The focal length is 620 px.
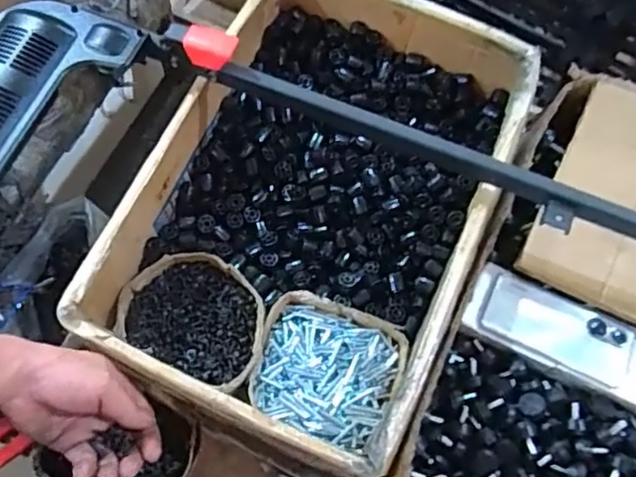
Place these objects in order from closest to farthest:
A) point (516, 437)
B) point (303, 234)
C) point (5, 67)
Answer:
point (5, 67)
point (516, 437)
point (303, 234)

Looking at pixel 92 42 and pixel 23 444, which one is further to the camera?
pixel 23 444

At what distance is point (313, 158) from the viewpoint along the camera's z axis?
0.78 m

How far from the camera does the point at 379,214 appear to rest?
0.77 m

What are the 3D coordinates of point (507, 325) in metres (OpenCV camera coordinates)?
(0.211, 0.098, 0.717)

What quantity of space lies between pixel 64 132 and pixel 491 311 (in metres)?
0.53

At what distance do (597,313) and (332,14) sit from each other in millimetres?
485

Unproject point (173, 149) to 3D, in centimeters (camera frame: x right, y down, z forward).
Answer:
(-16.3, -10.0, 69.0)

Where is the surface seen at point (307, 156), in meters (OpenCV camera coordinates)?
(-0.014, -0.102, 0.778)

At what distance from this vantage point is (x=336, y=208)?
76.9cm

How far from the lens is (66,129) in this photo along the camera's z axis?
70.9 cm

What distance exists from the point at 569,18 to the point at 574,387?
112.9 cm

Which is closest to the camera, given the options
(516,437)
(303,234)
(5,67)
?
(5,67)

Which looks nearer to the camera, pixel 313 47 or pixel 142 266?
pixel 142 266

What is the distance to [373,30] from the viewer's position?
0.81 meters

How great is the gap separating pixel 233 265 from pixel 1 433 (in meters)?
0.33

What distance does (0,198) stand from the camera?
655 millimetres

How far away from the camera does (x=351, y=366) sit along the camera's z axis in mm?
702

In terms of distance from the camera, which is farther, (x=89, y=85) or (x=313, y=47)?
(x=313, y=47)

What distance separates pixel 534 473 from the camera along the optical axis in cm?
68.6

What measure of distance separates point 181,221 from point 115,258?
4.52 inches

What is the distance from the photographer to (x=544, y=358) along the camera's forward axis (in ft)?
2.37

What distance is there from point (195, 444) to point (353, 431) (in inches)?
7.02
